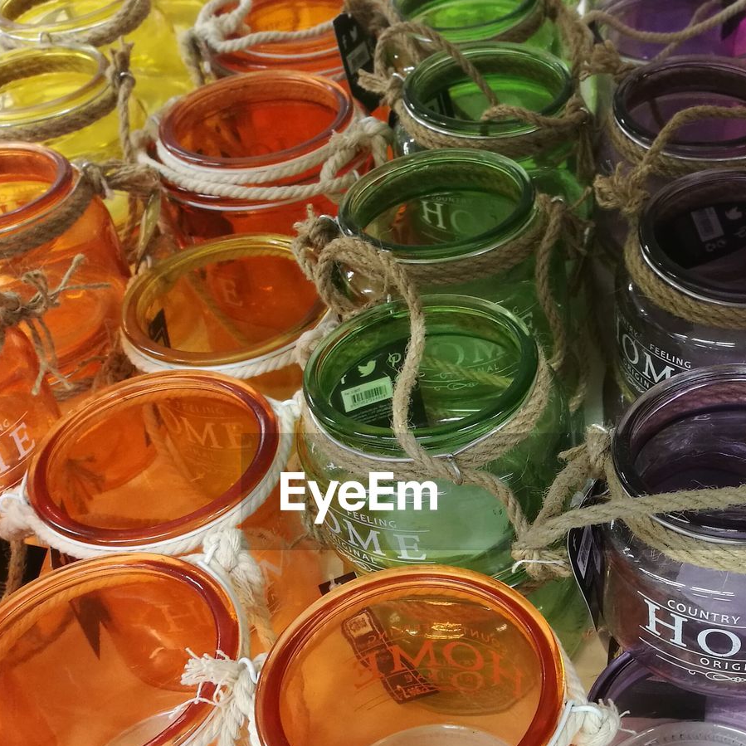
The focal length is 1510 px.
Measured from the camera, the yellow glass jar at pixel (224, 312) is 63.8cm away.
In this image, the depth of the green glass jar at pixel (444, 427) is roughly 48.1cm.
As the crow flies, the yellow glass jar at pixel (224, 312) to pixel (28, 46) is 20.5cm.
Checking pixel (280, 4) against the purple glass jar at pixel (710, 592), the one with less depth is the purple glass jar at pixel (710, 592).
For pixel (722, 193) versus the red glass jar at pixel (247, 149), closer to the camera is pixel (722, 193).
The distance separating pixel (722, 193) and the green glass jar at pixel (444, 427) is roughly 14.2cm.
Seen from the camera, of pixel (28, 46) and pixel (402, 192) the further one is pixel (28, 46).
